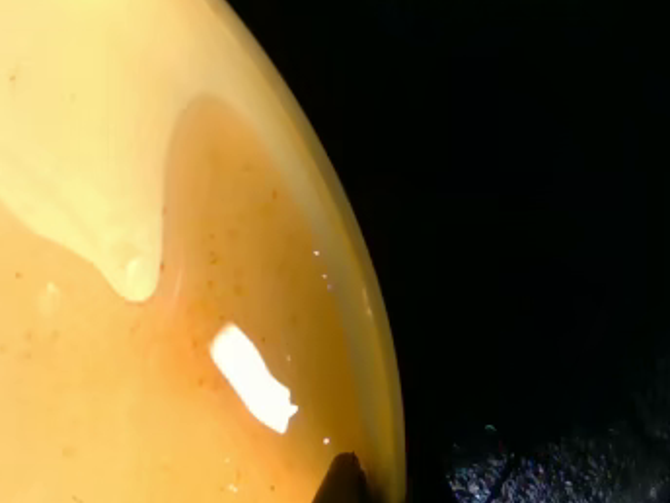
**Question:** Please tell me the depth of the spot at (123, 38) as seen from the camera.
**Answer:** 89 millimetres

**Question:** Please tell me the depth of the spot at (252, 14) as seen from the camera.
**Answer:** 88 millimetres

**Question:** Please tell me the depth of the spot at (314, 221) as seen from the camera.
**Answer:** 89 millimetres

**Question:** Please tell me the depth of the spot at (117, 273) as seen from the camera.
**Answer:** 97 millimetres

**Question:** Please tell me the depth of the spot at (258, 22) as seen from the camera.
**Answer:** 89 millimetres

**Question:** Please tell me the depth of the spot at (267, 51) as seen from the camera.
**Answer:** 89 millimetres

